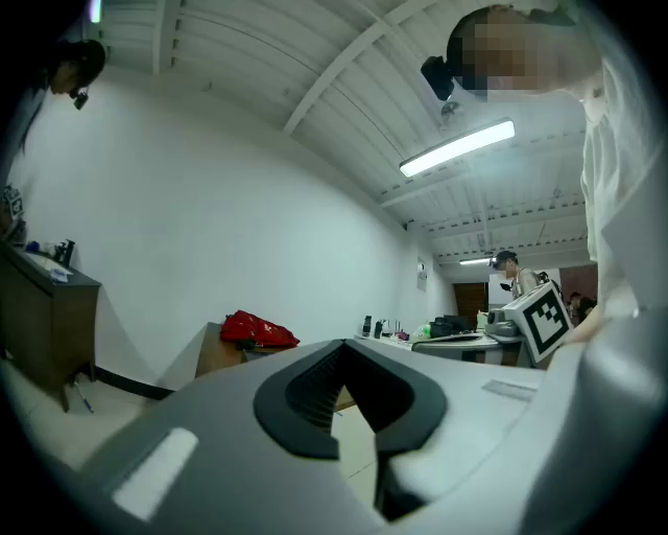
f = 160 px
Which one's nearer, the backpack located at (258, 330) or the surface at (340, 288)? The backpack located at (258, 330)
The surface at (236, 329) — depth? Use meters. 0.786 meters
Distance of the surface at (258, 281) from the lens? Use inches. 47.9 inches
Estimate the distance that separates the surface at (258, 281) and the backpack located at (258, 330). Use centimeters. 45.2 centimeters
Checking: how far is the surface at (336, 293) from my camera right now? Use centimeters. 172.0 centimeters
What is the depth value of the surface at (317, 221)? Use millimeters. 1629 millimeters
